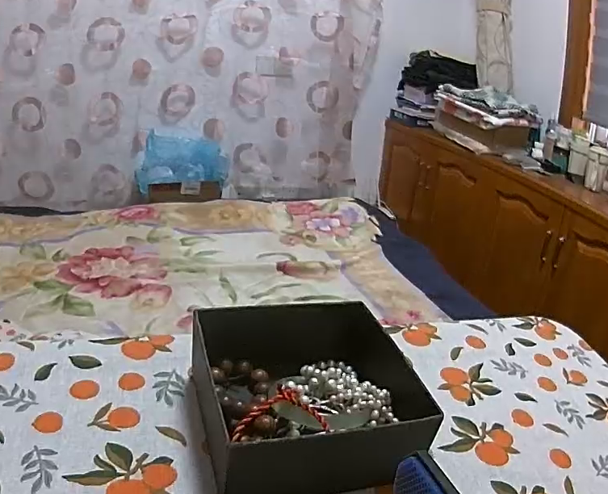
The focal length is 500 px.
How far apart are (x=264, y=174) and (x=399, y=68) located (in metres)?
0.862

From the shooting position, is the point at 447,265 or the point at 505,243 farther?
the point at 447,265

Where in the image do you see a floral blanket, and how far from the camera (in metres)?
[133,263], 1.148 metres

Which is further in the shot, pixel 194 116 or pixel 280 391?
pixel 194 116

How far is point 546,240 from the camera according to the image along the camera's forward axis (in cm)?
150.8

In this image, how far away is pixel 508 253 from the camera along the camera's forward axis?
167.0cm

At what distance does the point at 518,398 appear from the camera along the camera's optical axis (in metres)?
0.383

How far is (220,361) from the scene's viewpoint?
1.133 feet

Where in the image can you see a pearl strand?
(347, 388)

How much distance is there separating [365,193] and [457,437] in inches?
86.33

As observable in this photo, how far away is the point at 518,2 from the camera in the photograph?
6.378ft

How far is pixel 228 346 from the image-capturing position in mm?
344

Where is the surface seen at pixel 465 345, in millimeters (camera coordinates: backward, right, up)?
(-442, 154, -86)

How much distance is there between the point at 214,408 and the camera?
0.256 m

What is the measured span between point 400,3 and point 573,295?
60.60 inches

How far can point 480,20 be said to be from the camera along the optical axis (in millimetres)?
2019

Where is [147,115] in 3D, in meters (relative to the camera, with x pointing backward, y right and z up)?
(-2.004, -0.643, 0.580)

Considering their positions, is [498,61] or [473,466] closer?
[473,466]

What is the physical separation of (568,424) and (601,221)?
118.1cm

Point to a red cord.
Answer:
(245, 424)
